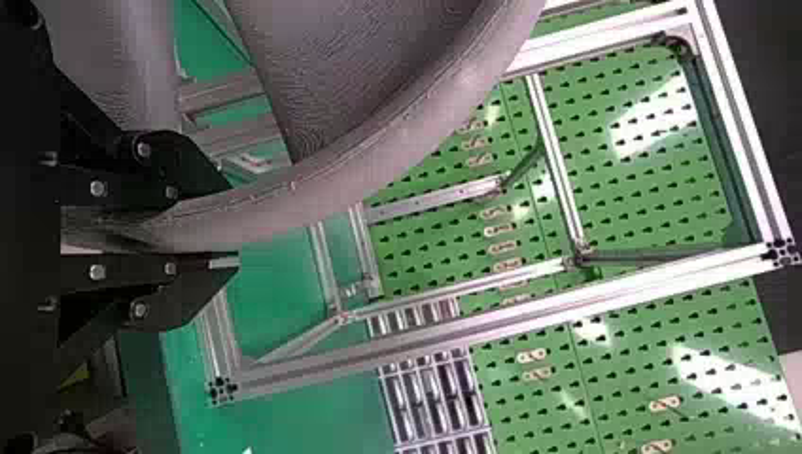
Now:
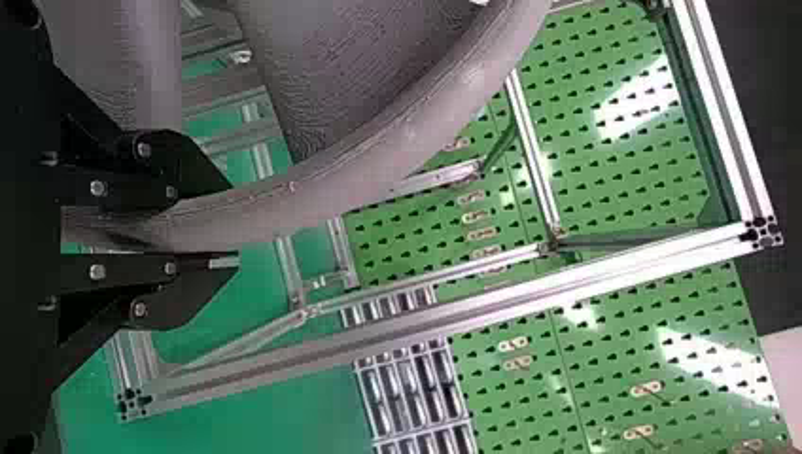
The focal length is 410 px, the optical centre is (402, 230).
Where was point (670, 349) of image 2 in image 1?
[688, 364]
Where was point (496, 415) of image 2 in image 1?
[515, 425]
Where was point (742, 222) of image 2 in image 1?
[763, 243]
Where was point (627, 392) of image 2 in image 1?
[644, 407]
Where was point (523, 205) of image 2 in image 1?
[543, 220]
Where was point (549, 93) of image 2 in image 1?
[570, 112]
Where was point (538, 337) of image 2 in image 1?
[556, 350]
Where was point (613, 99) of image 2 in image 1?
[632, 118]
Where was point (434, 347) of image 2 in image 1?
[456, 356]
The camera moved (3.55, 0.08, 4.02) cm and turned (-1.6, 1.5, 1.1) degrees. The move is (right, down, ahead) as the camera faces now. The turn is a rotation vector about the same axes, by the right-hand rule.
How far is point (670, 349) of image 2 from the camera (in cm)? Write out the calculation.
Match in image 1: (688, 364)
Lens distortion: small
Corrected for the turn = (688, 364) rotated by (1.6, -1.5, -1.1) degrees = (672, 344)
Disparity in y = 344 - 349 = -5 px, too small to triangulate
Depth by eye ≈ 106.0 cm
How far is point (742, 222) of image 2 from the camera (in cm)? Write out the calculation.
Match in image 1: (763, 243)
Lens distortion: small
Corrected for the turn = (763, 243) rotated by (1.6, -1.5, -1.1) degrees = (744, 225)
Disparity in y = 225 - 222 = 3 px, too small to triangulate
Depth by eye ≈ 25.2 cm
